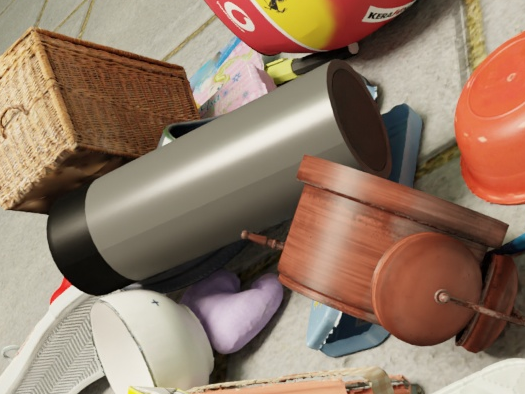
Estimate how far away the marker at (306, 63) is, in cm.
85.6
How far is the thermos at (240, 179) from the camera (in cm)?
63.8
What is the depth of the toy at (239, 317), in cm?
71.7
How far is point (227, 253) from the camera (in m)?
0.696
